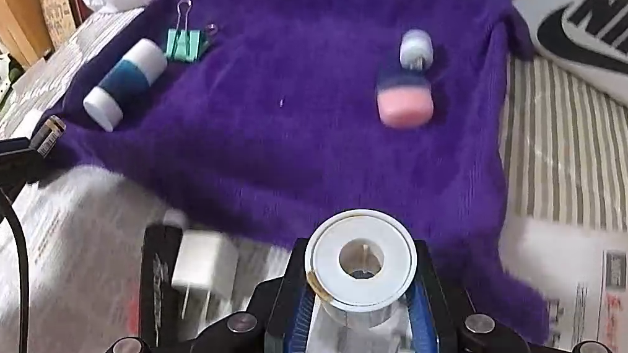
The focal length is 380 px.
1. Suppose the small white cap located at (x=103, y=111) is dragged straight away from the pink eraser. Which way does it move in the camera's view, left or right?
left
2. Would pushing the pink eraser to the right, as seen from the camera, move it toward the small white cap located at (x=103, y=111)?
no
